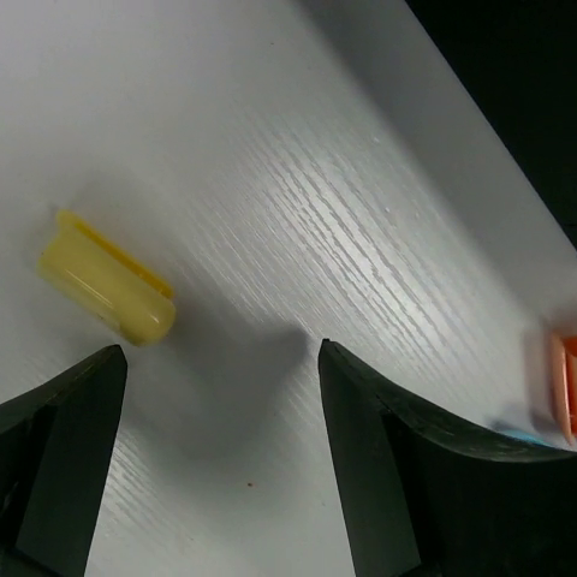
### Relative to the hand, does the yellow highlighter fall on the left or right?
Left, judging by the image.

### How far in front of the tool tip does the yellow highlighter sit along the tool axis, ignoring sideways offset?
Roughly 1.0 centimeters ahead of the tips.

